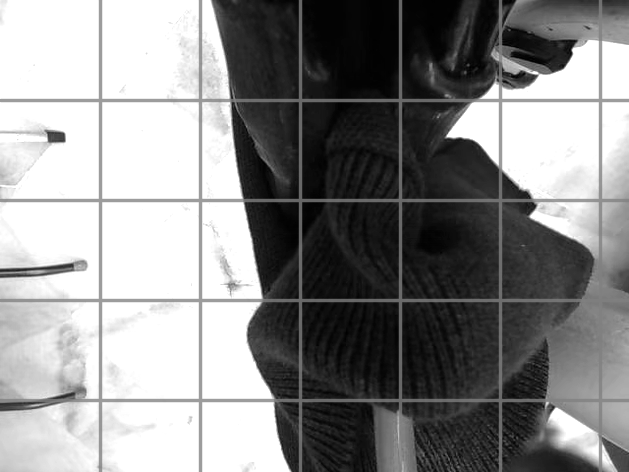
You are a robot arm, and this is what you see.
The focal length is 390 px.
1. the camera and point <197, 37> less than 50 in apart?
Yes
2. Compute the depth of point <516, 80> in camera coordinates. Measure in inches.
Roughly 26.7 in
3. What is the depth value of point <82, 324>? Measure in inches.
Roughly 38.6 in
